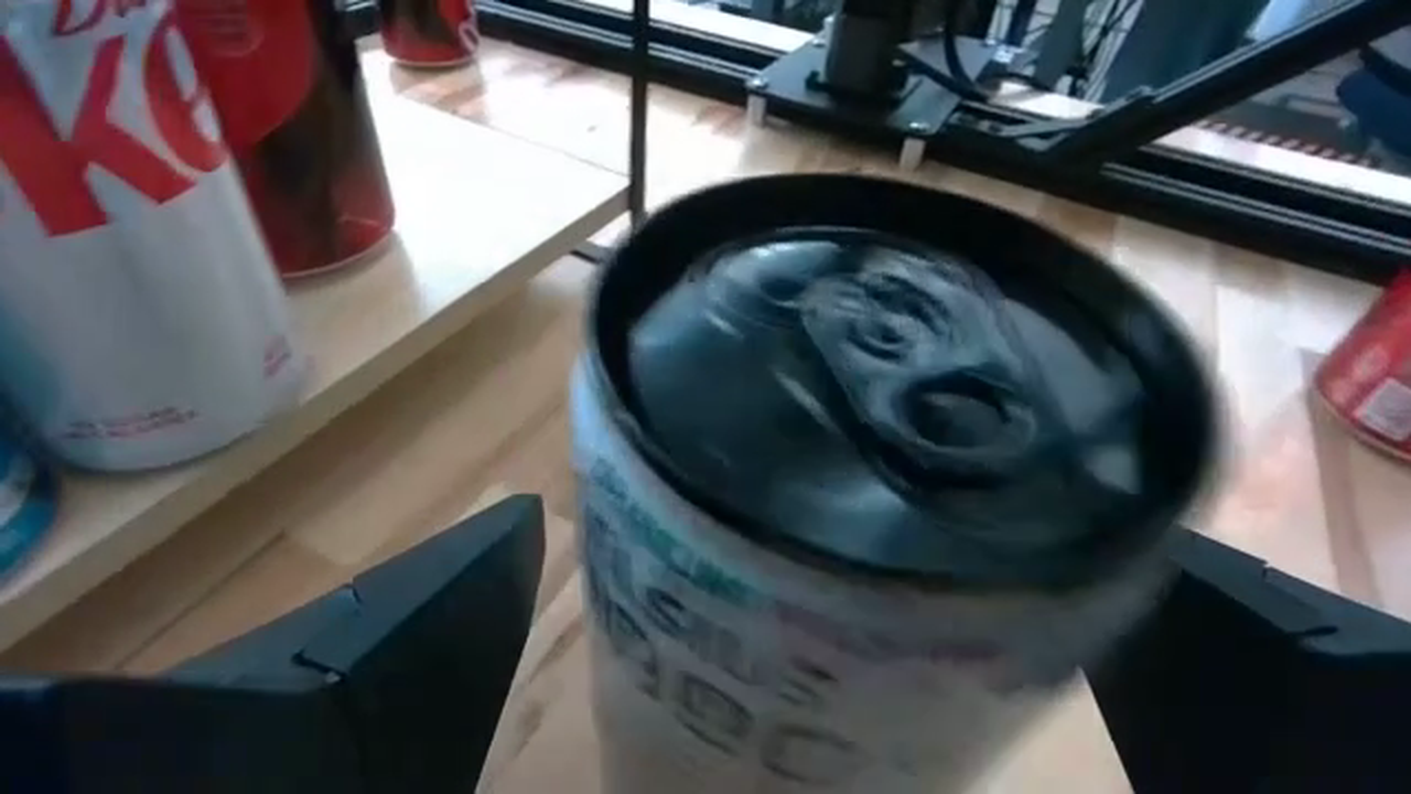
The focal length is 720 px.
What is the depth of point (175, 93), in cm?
14.3
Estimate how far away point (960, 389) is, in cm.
7.4
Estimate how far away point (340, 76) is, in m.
0.215
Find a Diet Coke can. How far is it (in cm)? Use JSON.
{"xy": [148, 360], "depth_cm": 15.8}
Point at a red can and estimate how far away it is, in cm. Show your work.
Pixel: (437, 36)
Edges: (382, 34), (477, 34)
Size in pixels = 477 - 382 = 95 px
Actual size ~ 6.3 cm
Distance from the camera = focal length * actual size / size in pixels = 720 * 6.3 / 95 = 47.7 cm
